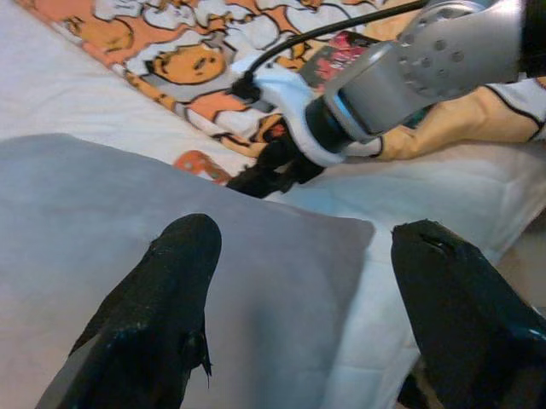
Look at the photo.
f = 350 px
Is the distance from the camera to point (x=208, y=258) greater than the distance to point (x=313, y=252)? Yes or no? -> no
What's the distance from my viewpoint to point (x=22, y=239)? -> 224 millimetres
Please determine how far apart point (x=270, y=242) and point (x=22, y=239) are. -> 160 millimetres
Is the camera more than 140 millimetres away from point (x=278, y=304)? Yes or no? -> yes
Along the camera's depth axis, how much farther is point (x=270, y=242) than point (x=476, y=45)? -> 47 millimetres
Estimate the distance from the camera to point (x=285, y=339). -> 210 millimetres
